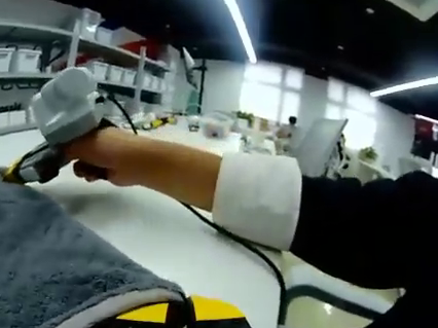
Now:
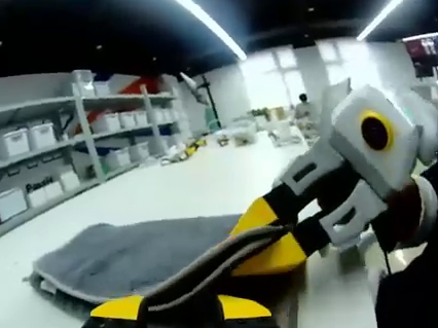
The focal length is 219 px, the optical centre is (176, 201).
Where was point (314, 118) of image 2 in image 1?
[294, 142]
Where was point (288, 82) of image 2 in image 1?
[284, 100]
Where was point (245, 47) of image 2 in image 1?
[258, 52]
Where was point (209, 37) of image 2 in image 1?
[229, 28]
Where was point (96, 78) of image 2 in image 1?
[102, 24]
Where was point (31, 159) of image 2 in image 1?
[7, 81]
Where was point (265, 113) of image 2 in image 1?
[249, 119]
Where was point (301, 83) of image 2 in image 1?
[296, 107]
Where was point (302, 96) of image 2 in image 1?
[292, 118]
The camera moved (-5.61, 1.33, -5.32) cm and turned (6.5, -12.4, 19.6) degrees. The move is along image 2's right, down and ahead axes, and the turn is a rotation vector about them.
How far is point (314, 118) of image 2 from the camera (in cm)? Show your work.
Same point in image 1: (294, 142)
Lens distortion: too large to triangulate
Depth by eye ≈ 365.4 cm
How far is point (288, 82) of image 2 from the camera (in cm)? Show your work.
Same point in image 1: (284, 100)
Lens distortion: too large to triangulate
Depth by eye ≈ 451.1 cm
